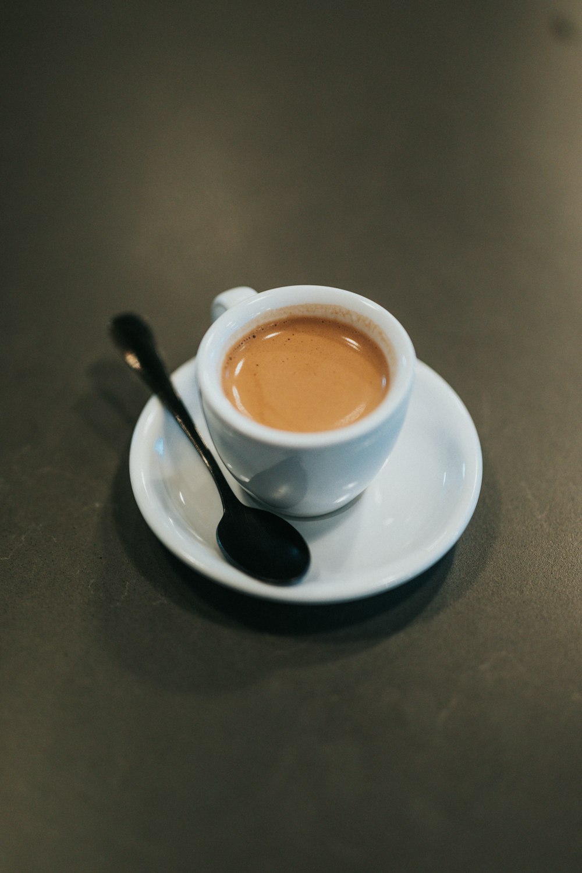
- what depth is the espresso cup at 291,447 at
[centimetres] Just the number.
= 26.0
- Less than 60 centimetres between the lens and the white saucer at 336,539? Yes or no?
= Yes
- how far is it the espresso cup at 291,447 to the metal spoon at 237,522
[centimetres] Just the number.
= 4.4
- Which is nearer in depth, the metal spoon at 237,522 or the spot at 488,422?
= metal spoon at 237,522
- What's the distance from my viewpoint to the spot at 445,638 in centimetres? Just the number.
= 28.5
